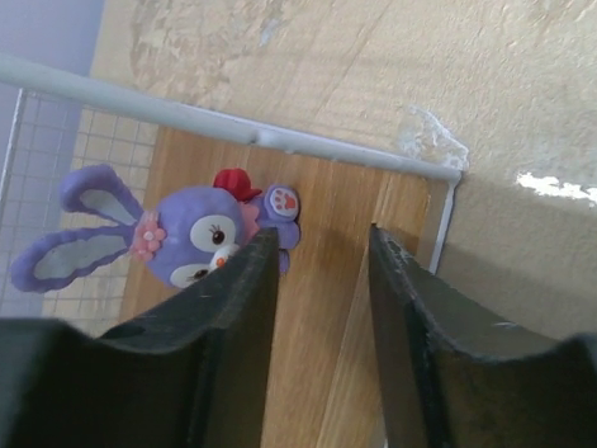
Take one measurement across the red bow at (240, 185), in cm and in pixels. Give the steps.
Real span ≈ 1.6 cm
Edges: (219, 172), (256, 195)
Apparent span = √((256 - 219)² + (195 - 172)²) = 44 px
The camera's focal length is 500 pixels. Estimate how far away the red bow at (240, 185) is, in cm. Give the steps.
Depth = focal length · real span / apparent span = 500 · 1.6 / 44 = 18.2 cm
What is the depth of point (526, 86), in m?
0.144
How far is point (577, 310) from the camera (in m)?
0.127
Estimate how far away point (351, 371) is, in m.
0.162
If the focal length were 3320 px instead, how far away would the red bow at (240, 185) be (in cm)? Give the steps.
Depth = focal length · real span / apparent span = 3320 · 1.6 / 44 = 120.7 cm
